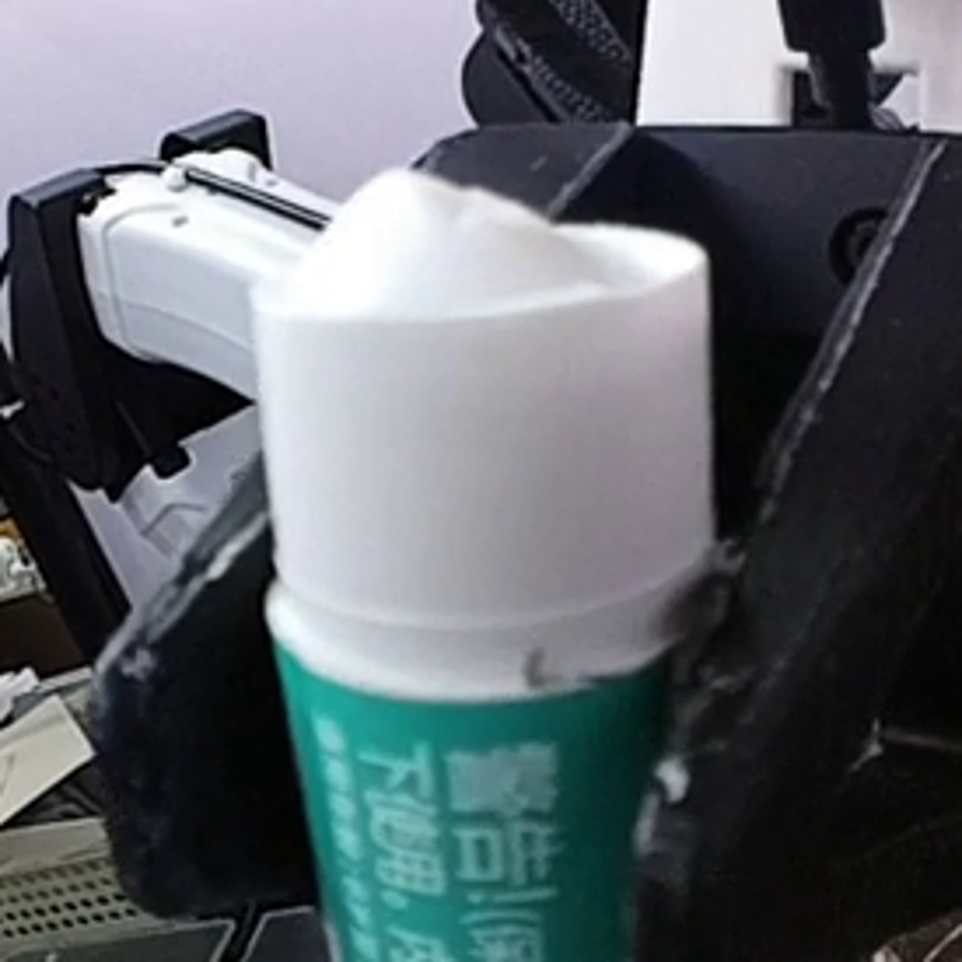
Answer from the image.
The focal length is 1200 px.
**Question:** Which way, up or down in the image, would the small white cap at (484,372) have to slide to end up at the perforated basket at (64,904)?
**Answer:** down

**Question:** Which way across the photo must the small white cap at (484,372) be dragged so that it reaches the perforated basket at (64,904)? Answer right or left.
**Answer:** left

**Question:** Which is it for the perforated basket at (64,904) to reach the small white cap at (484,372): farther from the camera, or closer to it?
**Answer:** closer

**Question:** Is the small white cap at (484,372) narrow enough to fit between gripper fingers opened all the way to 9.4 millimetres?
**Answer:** no

